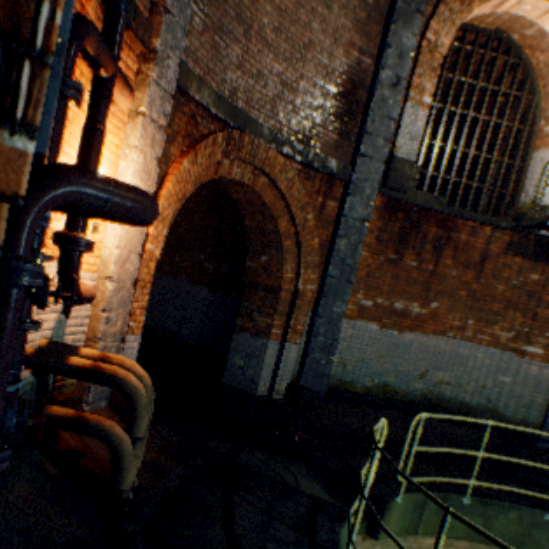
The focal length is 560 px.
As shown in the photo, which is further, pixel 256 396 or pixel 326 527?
pixel 256 396

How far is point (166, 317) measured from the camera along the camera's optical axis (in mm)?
13097

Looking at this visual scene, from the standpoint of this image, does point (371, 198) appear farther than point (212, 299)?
No

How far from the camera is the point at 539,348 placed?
1242 cm

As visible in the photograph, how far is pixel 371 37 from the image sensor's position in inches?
438

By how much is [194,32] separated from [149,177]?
215 centimetres

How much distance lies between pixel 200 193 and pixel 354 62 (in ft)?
12.4

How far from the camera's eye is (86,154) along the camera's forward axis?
483 centimetres

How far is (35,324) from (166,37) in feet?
13.7

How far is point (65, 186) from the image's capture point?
9.43 ft

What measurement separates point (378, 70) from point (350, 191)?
217 cm

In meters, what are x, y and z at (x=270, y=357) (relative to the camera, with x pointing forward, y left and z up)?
(10.69, 0.14, -1.65)

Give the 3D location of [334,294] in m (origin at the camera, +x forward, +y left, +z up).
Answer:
(11.12, -1.10, -0.47)

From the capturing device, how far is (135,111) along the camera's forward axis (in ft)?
21.4

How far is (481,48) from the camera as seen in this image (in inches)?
639

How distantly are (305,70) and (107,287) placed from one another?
5.67 m

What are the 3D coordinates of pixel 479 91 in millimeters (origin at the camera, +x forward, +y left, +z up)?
(17626, -5627, 4961)

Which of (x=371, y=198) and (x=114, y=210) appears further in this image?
(x=371, y=198)

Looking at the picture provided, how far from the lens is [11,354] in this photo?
2.76 meters

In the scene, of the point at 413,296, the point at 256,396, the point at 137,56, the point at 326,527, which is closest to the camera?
the point at 326,527

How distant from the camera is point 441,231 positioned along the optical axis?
12247 mm

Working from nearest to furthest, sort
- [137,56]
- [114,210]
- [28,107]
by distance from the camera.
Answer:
1. [28,107]
2. [114,210]
3. [137,56]

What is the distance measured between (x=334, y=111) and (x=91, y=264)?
241 inches
